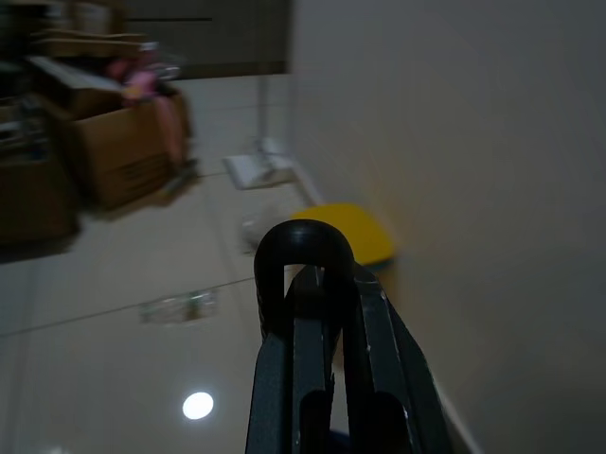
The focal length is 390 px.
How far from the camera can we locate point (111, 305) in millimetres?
983

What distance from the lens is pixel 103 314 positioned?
96.5 cm

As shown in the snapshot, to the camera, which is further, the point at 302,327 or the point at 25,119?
the point at 25,119

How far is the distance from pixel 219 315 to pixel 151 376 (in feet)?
0.70

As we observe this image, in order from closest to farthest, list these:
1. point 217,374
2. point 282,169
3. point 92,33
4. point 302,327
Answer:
point 302,327
point 217,374
point 92,33
point 282,169

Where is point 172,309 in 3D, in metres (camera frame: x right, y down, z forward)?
(-0.345, 0.215, 0.991)

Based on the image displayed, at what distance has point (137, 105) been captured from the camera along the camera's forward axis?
1.08 m

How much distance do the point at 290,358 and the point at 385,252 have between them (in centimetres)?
83.5

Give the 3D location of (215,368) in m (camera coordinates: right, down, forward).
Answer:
(-0.217, 0.340, 0.917)

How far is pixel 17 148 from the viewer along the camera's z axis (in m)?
0.93

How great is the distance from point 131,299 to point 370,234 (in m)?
0.64

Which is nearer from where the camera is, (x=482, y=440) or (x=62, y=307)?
(x=482, y=440)

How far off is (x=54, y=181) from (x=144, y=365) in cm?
53.3

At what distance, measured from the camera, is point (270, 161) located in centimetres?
137.9

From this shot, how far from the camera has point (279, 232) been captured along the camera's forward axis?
3.48 inches

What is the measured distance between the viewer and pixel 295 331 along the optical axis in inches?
3.03

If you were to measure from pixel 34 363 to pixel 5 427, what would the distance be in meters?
0.13

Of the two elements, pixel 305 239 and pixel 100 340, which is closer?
pixel 305 239

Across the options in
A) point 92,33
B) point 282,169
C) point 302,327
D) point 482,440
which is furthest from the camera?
point 282,169

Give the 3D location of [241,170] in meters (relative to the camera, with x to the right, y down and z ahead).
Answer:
(-0.232, -0.204, 1.391)

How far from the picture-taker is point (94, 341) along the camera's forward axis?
918 mm

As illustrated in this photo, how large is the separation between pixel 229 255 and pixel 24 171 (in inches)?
21.88

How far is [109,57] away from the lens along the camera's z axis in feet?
3.66
